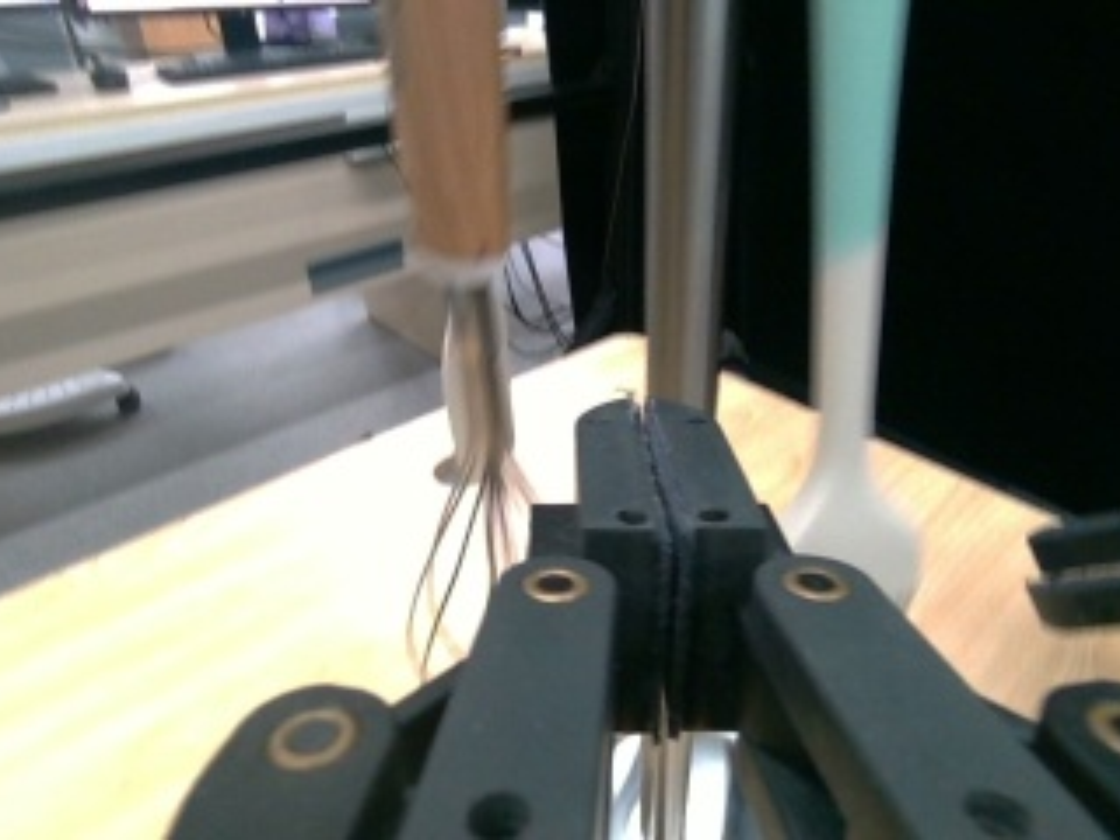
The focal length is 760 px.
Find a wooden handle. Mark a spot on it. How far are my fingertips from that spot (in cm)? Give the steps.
Where the fingertips would meet: pixel (626, 470), depth ≈ 11.4 cm
Wooden handle: pixel (460, 36), depth ≈ 11.0 cm
Ahead = object depth - fingertip depth = 11.0 - 11.4 = -0.4 cm
Right of the fingertips ≈ -2.4 cm
Down from the fingertips ≈ -6.3 cm
Straight-line distance = sqrt(ahead^2 + right^2 + down^2) = sqrt((-0.4)^2 + (-2.4)^2 + (-6.3)^2) = 6.8 cm
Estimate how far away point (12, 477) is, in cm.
160.9
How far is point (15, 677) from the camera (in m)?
0.412
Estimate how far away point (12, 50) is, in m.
1.616
